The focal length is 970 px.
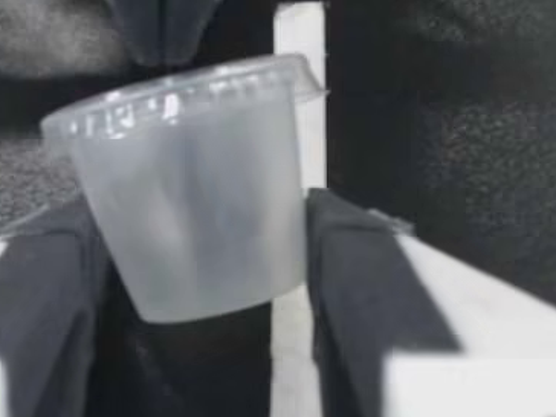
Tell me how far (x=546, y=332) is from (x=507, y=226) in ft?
0.330

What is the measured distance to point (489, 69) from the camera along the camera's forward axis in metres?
0.184

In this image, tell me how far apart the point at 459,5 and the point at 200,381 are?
3.38 inches

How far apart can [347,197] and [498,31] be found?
4.4 centimetres

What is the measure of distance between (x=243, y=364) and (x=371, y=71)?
6.0 cm

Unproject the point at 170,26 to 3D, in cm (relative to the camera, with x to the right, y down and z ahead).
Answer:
(-1.6, -2.6, 14.1)

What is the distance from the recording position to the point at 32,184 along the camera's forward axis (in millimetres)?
173

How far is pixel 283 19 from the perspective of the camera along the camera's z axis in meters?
0.184

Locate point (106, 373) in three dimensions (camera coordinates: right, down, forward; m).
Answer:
(-0.029, 0.028, 0.164)

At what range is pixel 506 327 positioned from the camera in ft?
0.256

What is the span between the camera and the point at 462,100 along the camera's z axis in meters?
0.182

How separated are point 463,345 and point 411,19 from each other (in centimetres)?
12.2

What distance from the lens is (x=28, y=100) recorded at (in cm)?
17.8

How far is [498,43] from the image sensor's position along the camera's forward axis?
186 mm

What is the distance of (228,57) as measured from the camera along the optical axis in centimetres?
18.1

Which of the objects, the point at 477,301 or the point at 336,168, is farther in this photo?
the point at 336,168

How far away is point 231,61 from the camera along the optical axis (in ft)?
0.594

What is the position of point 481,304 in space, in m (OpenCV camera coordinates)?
(0.017, 0.008, 0.083)

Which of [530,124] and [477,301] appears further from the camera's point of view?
[530,124]

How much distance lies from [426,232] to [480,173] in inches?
0.59
